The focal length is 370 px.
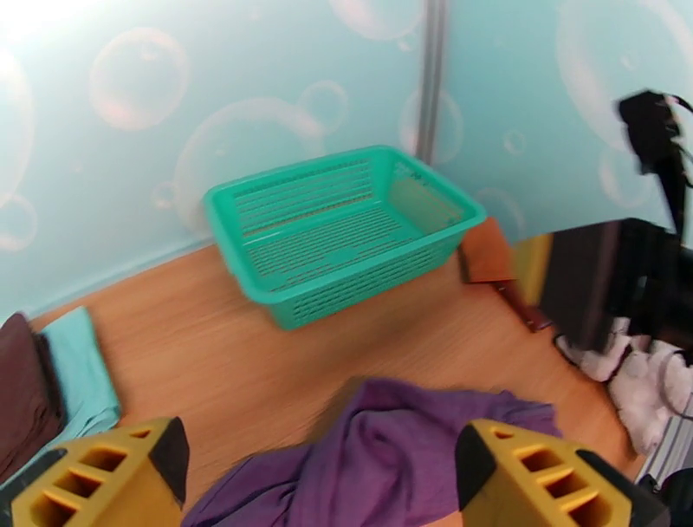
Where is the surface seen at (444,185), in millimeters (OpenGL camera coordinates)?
(185, 126, -531)

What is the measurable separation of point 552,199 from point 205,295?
23.44 inches

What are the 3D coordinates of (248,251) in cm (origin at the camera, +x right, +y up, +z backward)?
(-12.2, 2.4, -57.5)

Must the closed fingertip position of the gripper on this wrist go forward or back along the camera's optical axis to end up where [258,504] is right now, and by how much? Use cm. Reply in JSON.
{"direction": "forward", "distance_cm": 19.3}

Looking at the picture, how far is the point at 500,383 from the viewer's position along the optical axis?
39.0 cm

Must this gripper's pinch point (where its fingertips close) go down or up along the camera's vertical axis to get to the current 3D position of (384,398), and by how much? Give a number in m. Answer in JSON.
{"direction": "down", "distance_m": 0.086}

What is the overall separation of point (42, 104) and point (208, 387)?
0.461m

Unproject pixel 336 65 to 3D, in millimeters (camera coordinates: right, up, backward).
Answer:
(20, 350, -564)

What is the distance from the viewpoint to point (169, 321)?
47.5cm

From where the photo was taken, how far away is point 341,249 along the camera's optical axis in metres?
0.579

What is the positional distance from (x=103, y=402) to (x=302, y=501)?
0.806 feet

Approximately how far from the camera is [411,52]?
2.011 ft

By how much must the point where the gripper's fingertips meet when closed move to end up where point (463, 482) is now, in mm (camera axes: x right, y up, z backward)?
(37, -12, 8)

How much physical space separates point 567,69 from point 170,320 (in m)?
0.720

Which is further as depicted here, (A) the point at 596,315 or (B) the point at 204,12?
(B) the point at 204,12

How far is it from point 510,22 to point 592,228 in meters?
0.562

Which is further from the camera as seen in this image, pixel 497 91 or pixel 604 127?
pixel 497 91

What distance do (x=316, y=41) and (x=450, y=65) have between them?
28.5 centimetres

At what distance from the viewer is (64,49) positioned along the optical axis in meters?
0.324

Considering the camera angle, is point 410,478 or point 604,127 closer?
point 410,478

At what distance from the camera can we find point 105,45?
14.08 inches

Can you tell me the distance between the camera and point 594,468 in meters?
0.051

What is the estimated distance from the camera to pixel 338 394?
1.292ft

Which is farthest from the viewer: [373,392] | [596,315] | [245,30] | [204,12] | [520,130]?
[520,130]

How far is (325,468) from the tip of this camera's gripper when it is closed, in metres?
0.238

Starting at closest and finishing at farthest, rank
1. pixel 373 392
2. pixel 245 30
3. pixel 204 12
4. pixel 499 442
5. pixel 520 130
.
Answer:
1. pixel 499 442
2. pixel 373 392
3. pixel 204 12
4. pixel 245 30
5. pixel 520 130

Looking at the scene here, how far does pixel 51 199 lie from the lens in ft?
1.430
